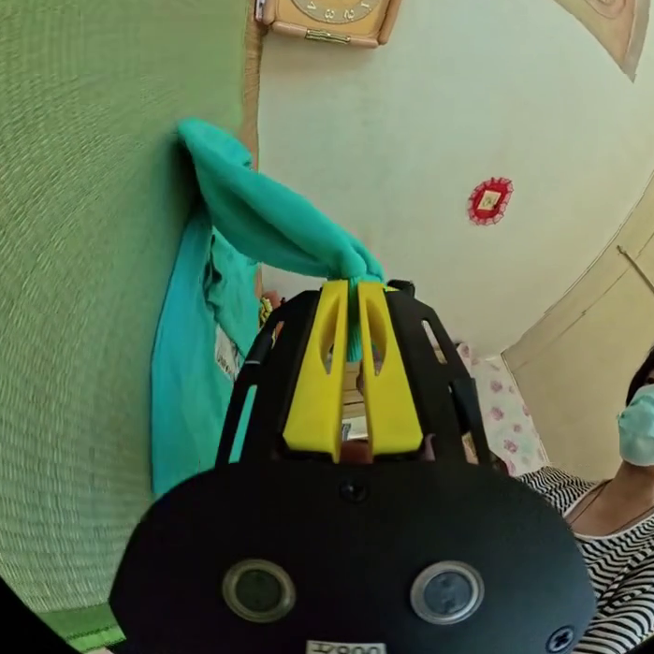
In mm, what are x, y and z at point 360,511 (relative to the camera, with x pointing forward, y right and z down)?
(48, 6, 39)

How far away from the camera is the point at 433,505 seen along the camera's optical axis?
1.84 inches

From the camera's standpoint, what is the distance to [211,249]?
40.8cm

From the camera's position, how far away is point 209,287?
411mm

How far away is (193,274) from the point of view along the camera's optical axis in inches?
12.78

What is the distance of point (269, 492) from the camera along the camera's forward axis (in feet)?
0.174

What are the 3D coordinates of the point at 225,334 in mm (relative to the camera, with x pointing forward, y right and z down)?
(554, -222, 20)

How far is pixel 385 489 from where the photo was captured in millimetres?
51

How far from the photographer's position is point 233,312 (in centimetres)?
58.3

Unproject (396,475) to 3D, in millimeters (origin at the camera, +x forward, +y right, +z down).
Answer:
(53, 15, 34)

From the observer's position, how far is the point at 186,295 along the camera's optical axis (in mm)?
307

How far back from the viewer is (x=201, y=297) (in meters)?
0.383
